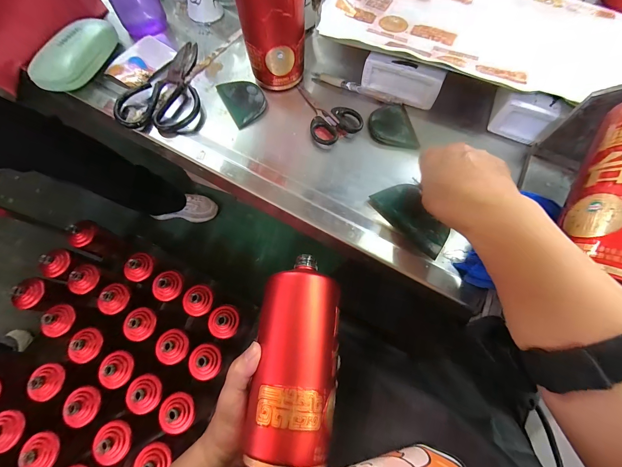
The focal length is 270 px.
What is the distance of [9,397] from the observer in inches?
27.65

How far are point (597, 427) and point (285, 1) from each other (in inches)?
17.50

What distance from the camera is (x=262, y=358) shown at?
0.253m

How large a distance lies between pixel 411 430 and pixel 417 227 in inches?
7.62

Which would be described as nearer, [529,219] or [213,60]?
[529,219]

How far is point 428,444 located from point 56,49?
62.5 centimetres

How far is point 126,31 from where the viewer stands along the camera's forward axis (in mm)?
447

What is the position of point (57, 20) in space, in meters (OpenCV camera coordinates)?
(-0.404, -0.339, 0.429)

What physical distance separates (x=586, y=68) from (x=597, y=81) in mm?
27

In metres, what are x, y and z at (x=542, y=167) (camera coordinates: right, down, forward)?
(0.286, -0.081, 0.334)

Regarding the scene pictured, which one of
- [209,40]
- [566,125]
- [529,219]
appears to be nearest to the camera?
[529,219]

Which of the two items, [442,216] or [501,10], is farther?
[501,10]

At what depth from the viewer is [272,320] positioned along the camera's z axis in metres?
0.272

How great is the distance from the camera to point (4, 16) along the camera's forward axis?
1.229 feet

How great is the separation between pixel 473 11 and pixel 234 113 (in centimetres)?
36.9

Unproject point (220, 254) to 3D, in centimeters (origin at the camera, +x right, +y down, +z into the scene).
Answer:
(-35.2, 8.3, 104.8)

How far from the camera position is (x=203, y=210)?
1007mm

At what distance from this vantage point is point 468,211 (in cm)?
21.8

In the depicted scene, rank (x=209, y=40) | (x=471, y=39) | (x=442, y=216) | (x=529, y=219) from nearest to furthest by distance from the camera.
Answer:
(x=529, y=219) < (x=442, y=216) < (x=471, y=39) < (x=209, y=40)

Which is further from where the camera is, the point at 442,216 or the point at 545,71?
the point at 545,71

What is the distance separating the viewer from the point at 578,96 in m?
0.305

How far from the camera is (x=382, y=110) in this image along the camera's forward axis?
372 millimetres

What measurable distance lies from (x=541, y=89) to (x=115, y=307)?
91.6 centimetres
